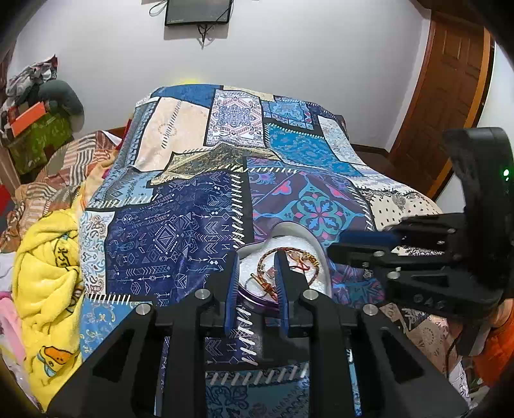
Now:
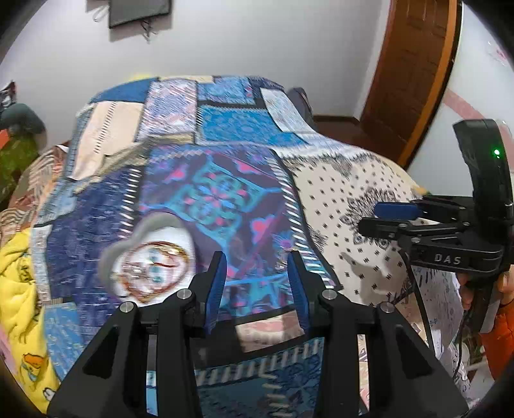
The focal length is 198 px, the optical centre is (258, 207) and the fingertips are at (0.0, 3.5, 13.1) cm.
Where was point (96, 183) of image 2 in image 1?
[187, 180]
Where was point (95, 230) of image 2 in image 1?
[200, 229]
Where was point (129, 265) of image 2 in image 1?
[265, 267]
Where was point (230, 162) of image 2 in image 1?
[324, 186]
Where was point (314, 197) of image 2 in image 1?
[383, 224]
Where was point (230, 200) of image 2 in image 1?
[332, 219]
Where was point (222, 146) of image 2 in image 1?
[308, 169]
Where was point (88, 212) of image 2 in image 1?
[188, 208]
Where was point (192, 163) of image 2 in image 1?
[292, 180]
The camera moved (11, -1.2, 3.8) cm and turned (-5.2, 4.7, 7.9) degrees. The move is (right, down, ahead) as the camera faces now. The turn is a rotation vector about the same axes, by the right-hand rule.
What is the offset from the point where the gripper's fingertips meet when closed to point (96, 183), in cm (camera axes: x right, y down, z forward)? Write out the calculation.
Same point in image 1: (187, 180)
Lens distortion: too large to triangulate
Depth ≈ 21.7 cm
Right of the camera ≈ -23.8 cm
Down from the camera ≈ -3.5 cm
From the fingertips = (right, down, depth) - fingertips = (-23.8, -3.5, 21.7) - (0.0, 3.5, 13.1) = (-23.8, -7.0, 8.6) cm
Would closing now pinch that exact spot? no
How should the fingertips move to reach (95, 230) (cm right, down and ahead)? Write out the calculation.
Same point in image 1: (200, 229)
Lens distortion: too large to triangulate
Depth ≈ 17.1 cm
Right of the camera ≈ -18.9 cm
Down from the camera ≈ 2.7 cm
From the fingertips = (right, down, depth) - fingertips = (-18.9, 2.7, 17.1) - (0.0, 3.5, 13.1) = (-18.9, -0.8, 4.0) cm
Would closing now pinch that exact spot? no
